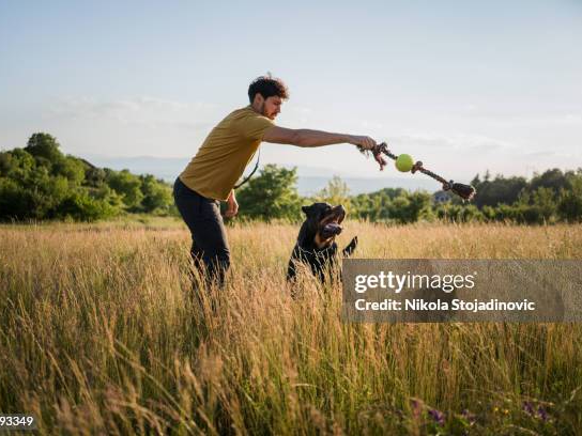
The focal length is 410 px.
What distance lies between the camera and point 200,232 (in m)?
3.44

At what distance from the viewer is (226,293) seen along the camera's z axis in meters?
3.06

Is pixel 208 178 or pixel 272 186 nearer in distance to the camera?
pixel 208 178

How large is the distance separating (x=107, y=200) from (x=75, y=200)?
12.7 m

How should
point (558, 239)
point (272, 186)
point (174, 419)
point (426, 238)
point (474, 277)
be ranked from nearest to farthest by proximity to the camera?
1. point (174, 419)
2. point (474, 277)
3. point (558, 239)
4. point (426, 238)
5. point (272, 186)

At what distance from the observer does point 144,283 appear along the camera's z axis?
3545 millimetres

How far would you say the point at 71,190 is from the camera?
2477cm

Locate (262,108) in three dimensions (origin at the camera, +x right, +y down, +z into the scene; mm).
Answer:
(-241, -929, 3469)

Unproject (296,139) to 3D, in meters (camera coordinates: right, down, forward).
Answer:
(0.04, -0.57, 2.96)

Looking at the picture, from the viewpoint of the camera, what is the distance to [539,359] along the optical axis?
2578 millimetres

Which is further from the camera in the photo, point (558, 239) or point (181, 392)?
point (558, 239)

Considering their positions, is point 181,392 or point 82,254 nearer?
point 181,392

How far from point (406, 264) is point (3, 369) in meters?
2.79

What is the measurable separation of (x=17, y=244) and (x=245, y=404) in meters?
5.63

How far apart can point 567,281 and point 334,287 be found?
5.43 ft

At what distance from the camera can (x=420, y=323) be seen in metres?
2.60

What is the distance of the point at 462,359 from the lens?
2341mm

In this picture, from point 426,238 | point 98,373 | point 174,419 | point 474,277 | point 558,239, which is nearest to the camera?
point 174,419

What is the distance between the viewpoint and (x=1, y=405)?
2.22 meters

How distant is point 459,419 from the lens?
5.65 feet

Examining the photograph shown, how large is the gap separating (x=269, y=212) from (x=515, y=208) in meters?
11.9

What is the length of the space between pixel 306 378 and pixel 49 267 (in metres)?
3.61

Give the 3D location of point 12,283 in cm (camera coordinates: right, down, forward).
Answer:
(-275, 65, 400)
